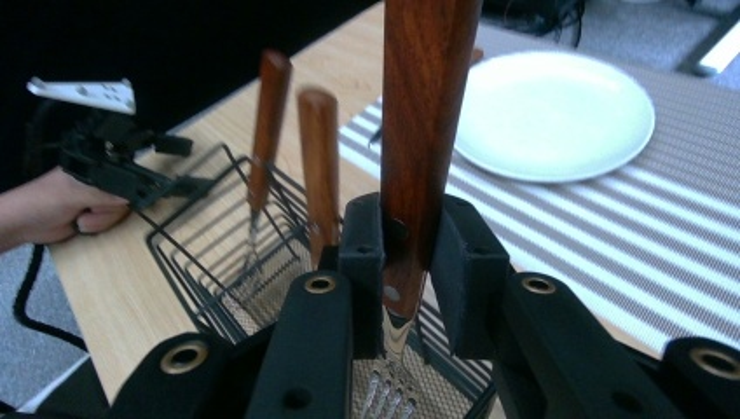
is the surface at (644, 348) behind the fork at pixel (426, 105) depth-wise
Yes.
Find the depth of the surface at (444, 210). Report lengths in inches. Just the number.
3.6
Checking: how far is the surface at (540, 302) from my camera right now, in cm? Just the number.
6.6
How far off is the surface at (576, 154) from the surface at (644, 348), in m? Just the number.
0.181
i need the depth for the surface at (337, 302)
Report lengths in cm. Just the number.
6.6
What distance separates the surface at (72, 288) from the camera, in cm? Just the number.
37.8
